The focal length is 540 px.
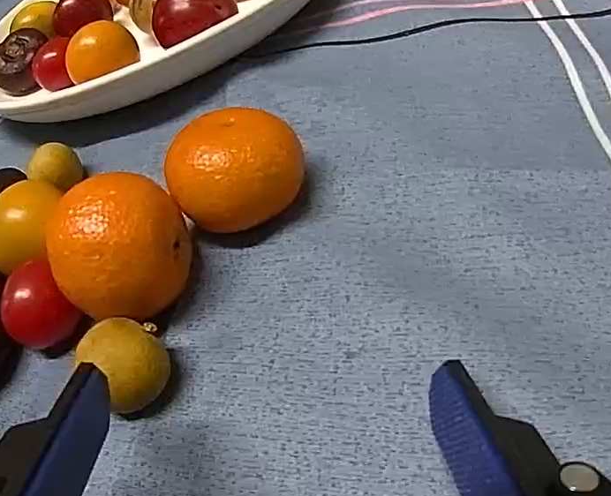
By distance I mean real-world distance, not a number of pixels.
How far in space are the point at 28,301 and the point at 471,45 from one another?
19.5cm

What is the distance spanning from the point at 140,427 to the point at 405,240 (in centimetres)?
9.3

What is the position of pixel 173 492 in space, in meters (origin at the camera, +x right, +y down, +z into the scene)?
(-0.033, 0.063, 0.127)

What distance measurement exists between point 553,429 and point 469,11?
187 mm

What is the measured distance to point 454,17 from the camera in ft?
0.734

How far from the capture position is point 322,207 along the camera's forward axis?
17.5cm

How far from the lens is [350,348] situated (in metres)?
0.142

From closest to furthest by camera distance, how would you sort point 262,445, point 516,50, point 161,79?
point 262,445 → point 516,50 → point 161,79

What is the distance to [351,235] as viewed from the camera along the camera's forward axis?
0.544 ft

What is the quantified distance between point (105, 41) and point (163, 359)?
0.541ft

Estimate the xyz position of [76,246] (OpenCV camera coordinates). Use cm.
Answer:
(-6.3, 0.0, 14.1)

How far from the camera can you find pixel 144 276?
0.142m

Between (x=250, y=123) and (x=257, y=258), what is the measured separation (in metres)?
0.042

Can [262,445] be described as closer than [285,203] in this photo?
Yes

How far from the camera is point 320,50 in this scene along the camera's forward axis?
0.769 feet

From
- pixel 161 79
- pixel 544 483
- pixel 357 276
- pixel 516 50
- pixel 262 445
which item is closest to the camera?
pixel 544 483

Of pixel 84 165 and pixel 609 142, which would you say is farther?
pixel 84 165

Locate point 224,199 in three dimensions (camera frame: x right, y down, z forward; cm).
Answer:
(-2.4, -1.4, 15.8)

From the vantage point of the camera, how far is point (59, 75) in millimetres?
258

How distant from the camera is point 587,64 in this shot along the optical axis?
18.5 centimetres

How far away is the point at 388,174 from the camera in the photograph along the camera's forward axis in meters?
0.177

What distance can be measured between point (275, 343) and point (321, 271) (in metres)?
0.026

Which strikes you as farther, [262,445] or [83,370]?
[262,445]
